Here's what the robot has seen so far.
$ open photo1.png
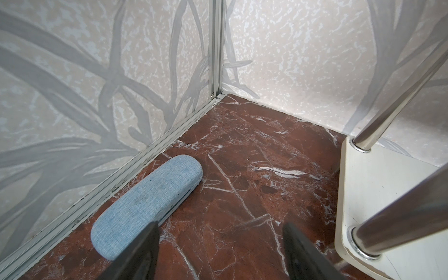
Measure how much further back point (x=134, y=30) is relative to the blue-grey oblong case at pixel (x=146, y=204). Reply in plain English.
The distance from the camera to point (x=134, y=30) minus the distance to the blue-grey oblong case at pixel (x=146, y=204) comes out to 0.07 m.
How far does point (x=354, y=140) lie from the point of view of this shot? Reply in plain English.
From the viewpoint of this photo, point (x=354, y=140) is 0.27 m away.
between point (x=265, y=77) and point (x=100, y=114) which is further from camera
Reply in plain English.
Between point (x=100, y=114) and point (x=265, y=77), the one that lies farther from the camera is point (x=265, y=77).
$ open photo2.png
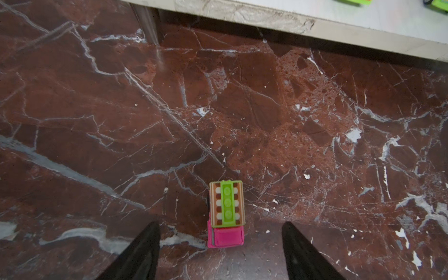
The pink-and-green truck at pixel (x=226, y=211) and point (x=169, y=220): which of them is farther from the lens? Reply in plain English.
Of the pink-and-green truck at pixel (x=226, y=211) and point (x=169, y=220), the camera is farther from point (x=169, y=220).
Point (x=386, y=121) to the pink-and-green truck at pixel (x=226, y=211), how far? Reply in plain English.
Measured point to point, point (x=386, y=121) and the pink-and-green truck at pixel (x=226, y=211) are 0.22 m apart.
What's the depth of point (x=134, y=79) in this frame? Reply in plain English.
The z-distance from the camera to point (x=134, y=79) is 0.17 m.
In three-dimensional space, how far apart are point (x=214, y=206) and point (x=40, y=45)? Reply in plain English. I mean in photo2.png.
Going straight from point (x=214, y=206) to point (x=40, y=45) covers 0.23 m.
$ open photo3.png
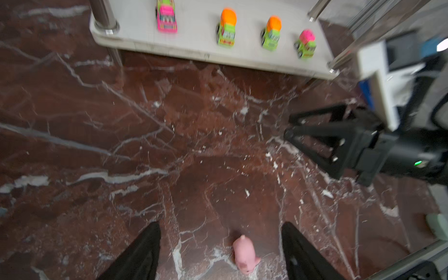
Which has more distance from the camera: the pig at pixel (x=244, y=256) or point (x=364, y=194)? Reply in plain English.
When point (x=364, y=194) and the pig at pixel (x=244, y=256) are compared by camera distance, the farther is point (x=364, y=194).
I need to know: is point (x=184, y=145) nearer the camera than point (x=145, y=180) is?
No
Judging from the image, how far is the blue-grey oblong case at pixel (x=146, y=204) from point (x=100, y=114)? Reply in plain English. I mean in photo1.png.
A string stretched from the blue-grey oblong case at pixel (x=146, y=204) to point (x=100, y=114) would measure 0.18 m.
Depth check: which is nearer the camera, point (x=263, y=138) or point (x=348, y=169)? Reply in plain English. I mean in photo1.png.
Of point (x=348, y=169) and point (x=263, y=138), the one nearer the lens is point (x=348, y=169).
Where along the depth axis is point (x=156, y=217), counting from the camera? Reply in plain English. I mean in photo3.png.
Point (x=156, y=217) appears at a camera distance of 0.23 m.
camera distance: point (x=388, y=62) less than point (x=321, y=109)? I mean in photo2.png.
No
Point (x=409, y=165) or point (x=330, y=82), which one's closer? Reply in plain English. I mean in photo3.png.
Checking point (x=330, y=82) against point (x=409, y=165), the one with less depth is point (x=409, y=165).
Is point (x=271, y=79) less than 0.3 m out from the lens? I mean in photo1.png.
No
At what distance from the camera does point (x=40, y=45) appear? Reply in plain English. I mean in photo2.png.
Point (x=40, y=45) lies at roughly 0.16 m from the camera.
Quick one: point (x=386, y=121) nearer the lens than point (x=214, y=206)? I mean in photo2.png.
No
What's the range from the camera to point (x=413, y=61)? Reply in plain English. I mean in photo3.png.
From where the picture was taken, point (x=413, y=61) is about 0.16 m away.
